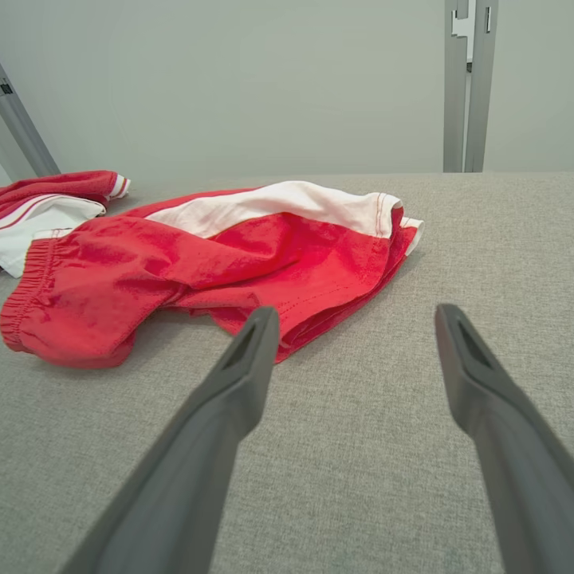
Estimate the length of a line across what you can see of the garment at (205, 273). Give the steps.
Real size ≈ 27.4 cm
Endpoints: (21, 280), (398, 267)
Size in the image = √((398 - 21)² + (280 - 267)²) = 377 px
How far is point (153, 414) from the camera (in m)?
0.24
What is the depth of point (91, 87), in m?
0.84
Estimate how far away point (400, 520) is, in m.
0.18
